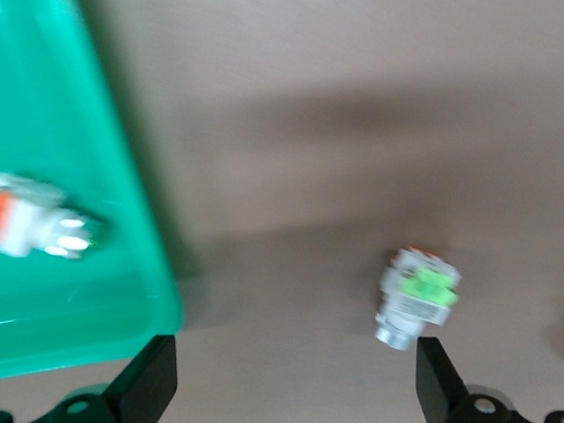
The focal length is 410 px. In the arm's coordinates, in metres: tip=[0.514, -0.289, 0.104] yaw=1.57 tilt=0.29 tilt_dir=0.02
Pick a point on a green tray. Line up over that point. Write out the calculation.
Green tray: pixel (57, 312)
Going straight down, the gripper lands at: (306, 224)
Error right in the picture: about -0.177 m
Error up in the picture: about -0.063 m
Picture right, in the arm's axes = (cos(yaw), sin(yaw)) = (cos(1.57), sin(1.57)) = (0.001, 1.000)
Picture up, in the arm's axes = (-sin(yaw), cos(yaw)) = (-1.000, 0.001)
Move = error right * picture right + error up * picture up = -0.177 * (0.001, 1.000) + (-0.063) * (-1.000, 0.001) = (0.063, -0.177) m
Target = tip + move = (0.514, -0.289) + (0.063, -0.177) = (0.577, -0.466) m
Length of the move = sqrt(0.063^2 + (-0.177)^2) = 0.188 m
Lined up before moving (within 0.02 m)? 0.188 >= 0.02, so no
